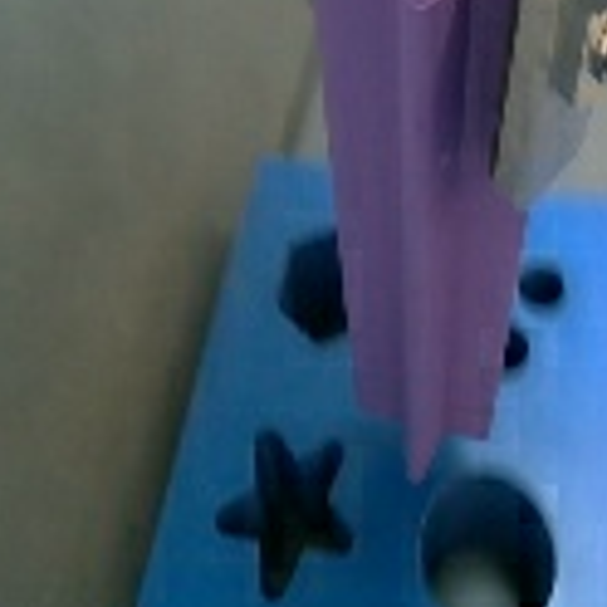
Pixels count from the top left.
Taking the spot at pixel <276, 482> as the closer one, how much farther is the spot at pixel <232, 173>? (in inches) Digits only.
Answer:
3.4
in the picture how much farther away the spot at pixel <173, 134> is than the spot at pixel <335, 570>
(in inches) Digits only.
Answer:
3.8
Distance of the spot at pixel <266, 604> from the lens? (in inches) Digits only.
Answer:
9.7
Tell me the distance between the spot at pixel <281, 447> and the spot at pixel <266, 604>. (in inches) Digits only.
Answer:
1.7
